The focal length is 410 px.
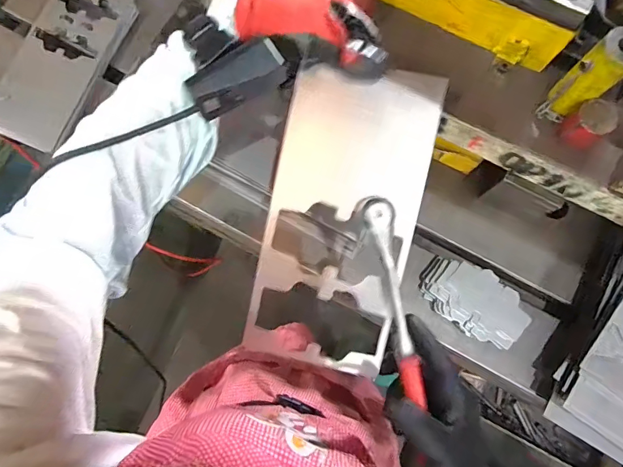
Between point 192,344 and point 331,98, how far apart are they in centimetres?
127.0

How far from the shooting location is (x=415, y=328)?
0.349 m

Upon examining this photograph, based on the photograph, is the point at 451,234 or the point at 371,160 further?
the point at 451,234

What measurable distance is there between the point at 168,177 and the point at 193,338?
1.203 metres

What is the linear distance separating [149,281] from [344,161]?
4.465 feet

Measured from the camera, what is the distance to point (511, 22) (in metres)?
0.436

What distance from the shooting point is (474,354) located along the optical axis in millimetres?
535

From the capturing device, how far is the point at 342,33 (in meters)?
0.312

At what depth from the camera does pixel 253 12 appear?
0.304 meters

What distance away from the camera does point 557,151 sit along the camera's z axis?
1.472 ft

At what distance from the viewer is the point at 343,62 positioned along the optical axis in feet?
1.036

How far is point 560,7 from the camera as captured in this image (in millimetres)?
400

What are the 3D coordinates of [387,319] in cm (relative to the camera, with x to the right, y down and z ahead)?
(6.4, 7.3, 34.6)

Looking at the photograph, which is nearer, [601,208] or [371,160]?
[371,160]

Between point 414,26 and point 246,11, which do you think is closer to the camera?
point 246,11

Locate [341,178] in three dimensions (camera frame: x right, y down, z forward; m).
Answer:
(0.025, -0.046, 0.337)

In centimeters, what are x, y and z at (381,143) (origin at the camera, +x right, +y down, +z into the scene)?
(5.6, -7.3, 33.0)

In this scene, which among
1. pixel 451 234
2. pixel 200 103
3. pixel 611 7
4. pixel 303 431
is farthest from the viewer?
pixel 451 234

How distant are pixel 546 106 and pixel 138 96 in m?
0.422

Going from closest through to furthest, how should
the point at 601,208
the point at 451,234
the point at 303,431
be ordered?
the point at 303,431 < the point at 601,208 < the point at 451,234

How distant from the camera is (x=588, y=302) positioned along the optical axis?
1.714ft

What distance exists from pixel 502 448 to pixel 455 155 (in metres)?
1.219

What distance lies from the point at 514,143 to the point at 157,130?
37.2cm
